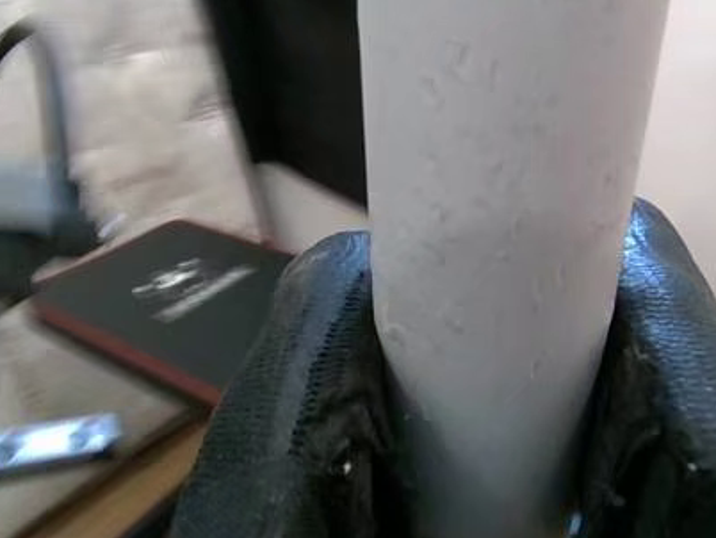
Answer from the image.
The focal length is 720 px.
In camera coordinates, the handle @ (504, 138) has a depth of 55mm.
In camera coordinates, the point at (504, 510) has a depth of 74mm.
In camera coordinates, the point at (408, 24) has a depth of 55mm.
